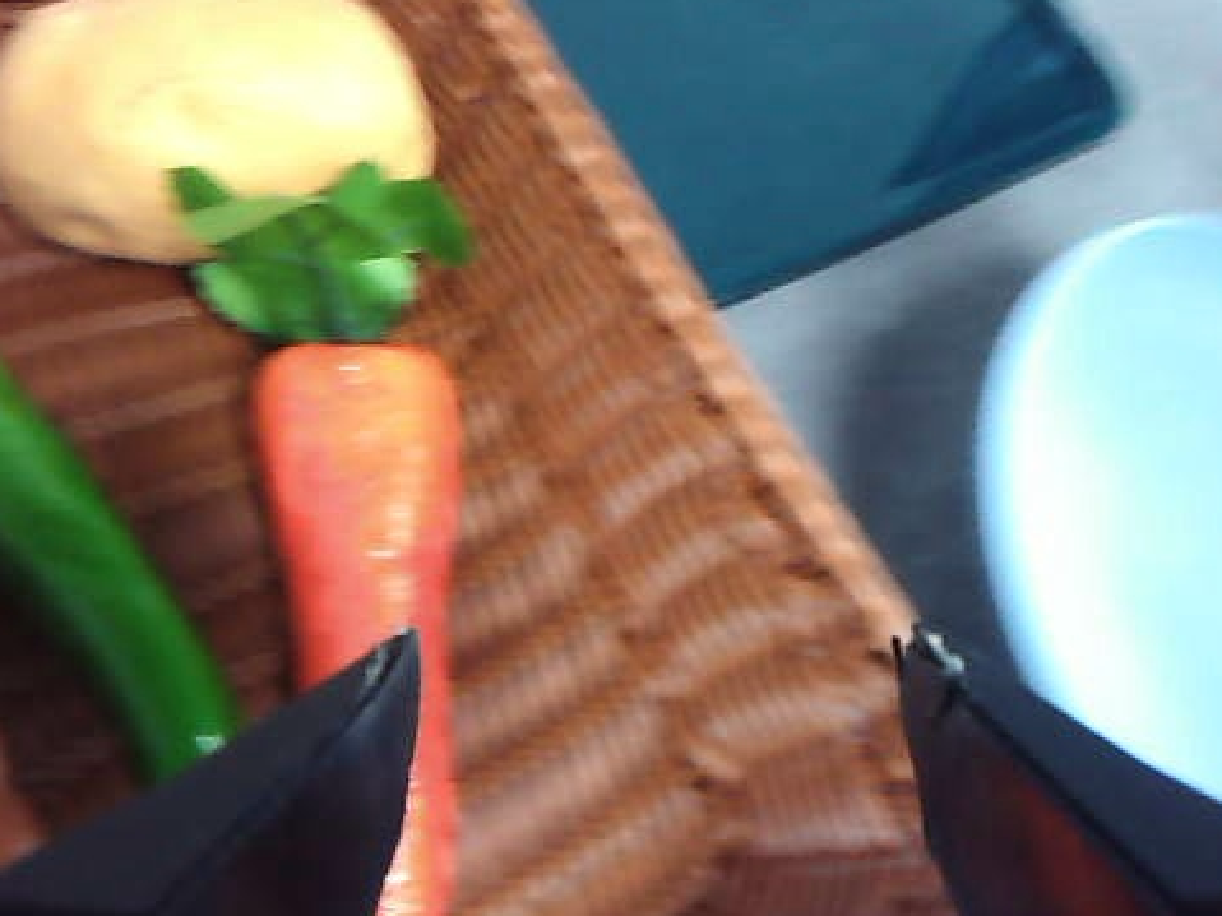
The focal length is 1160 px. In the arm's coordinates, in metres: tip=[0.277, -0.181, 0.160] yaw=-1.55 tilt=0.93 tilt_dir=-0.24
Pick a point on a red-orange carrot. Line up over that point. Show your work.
Red-orange carrot: at (360, 509)
Going straight down, the gripper lands at: (453, 874)
Gap right in the picture ~ -0.032 m
Gap up in the picture ~ 0.064 m
Picture right, in the arm's axes = (cos(yaw), sin(yaw)) = (cos(-1.55), sin(-1.55)) = (0.021, -1.000)
Picture up, in the arm's axes = (-sin(yaw), cos(yaw)) = (1.000, 0.021)
Move = gap right * picture right + gap up * picture up = -0.032 * (0.021, -1.000) + 0.064 * (1.000, 0.021) = (0.063, 0.033) m
Goal = tip + move = (0.277, -0.181) + (0.063, 0.033) = (0.340, -0.148) m
Distance to move = sqrt(0.063**2 + 0.033**2) = 0.071 m
Lined up before moving (within 0.02 m)? 0.071 >= 0.02, so no
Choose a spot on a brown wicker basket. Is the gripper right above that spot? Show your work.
Brown wicker basket: at (672, 483)
Going straight down, the gripper lands at: (453, 874)
Gap right in the picture ~ 0.038 m
Gap up in the picture ~ 0.082 m
Picture right, in the arm's axes = (cos(yaw), sin(yaw)) = (cos(-1.55), sin(-1.55)) = (0.021, -1.000)
Picture up, in the arm's axes = (-sin(yaw), cos(yaw)) = (1.000, 0.021)
Move = gap right * picture right + gap up * picture up = 0.038 * (0.021, -1.000) + 0.082 * (1.000, 0.021) = (0.083, -0.036) m
Goal = tip + move = (0.277, -0.181) + (0.083, -0.036) = (0.360, -0.217) m
Distance to move = sqrt(0.083**2 + (-0.036)**2) = 0.090 m
Lined up (within 0.02 m)? 0.090 >= 0.02, so no
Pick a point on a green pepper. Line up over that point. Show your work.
Green pepper: at (21, 534)
Going straight down, the gripper lands at: (453, 874)
Gap right in the picture ~ -0.092 m
Gap up in the picture ~ 0.052 m
Picture right, in the arm's axes = (cos(yaw), sin(yaw)) = (cos(-1.55), sin(-1.55)) = (0.021, -1.000)
Picture up, in the arm's axes = (-sin(yaw), cos(yaw)) = (1.000, 0.021)
Move = gap right * picture right + gap up * picture up = -0.092 * (0.021, -1.000) + 0.052 * (1.000, 0.021) = (0.050, 0.093) m
Goal = tip + move = (0.277, -0.181) + (0.050, 0.093) = (0.327, -0.088) m
Distance to move = sqrt(0.050**2 + 0.093**2) = 0.106 m
Lined up before moving (within 0.02 m)? 0.106 >= 0.02, so no
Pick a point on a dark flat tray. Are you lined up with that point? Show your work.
Dark flat tray: at (799, 49)
Going straight down, the gripper lands at: (453, 874)
Gap right in the picture ~ 0.098 m
Gap up in the picture ~ 0.280 m
Picture right, in the arm's axes = (cos(yaw), sin(yaw)) = (cos(-1.55), sin(-1.55)) = (0.021, -1.000)
Picture up, in the arm's axes = (-sin(yaw), cos(yaw)) = (1.000, 0.021)
Move = gap right * picture right + gap up * picture up = 0.098 * (0.021, -1.000) + 0.280 * (1.000, 0.021) = (0.282, -0.092) m
Goal = tip + move = (0.277, -0.181) + (0.282, -0.092) = (0.559, -0.273) m
Distance to move = sqrt(0.282**2 + (-0.092)**2) = 0.297 m
Lined up (within 0.02 m)? 0.297 >= 0.02, so no
